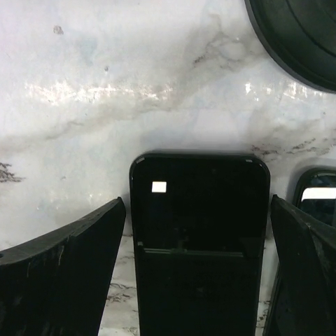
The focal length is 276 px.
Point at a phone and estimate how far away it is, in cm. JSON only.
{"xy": [200, 190], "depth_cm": 14.2}
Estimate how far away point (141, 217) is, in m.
0.15
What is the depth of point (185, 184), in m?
0.14
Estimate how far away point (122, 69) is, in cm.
13.5
